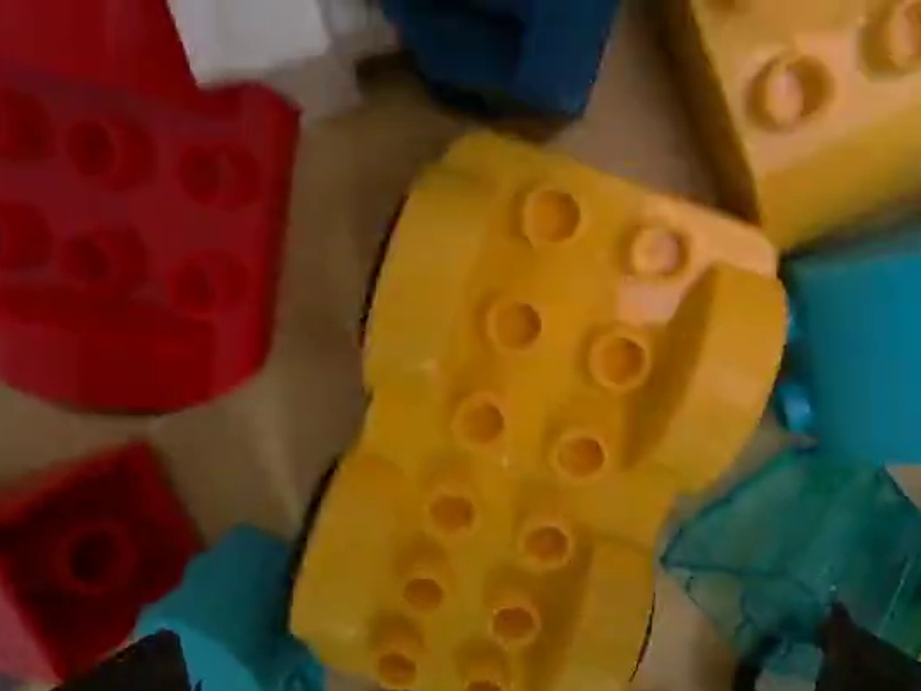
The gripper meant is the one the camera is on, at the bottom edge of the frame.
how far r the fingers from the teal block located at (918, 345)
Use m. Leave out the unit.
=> 0.075
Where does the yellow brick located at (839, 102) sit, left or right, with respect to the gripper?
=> right
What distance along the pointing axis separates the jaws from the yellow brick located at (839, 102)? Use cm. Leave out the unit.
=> 3.1
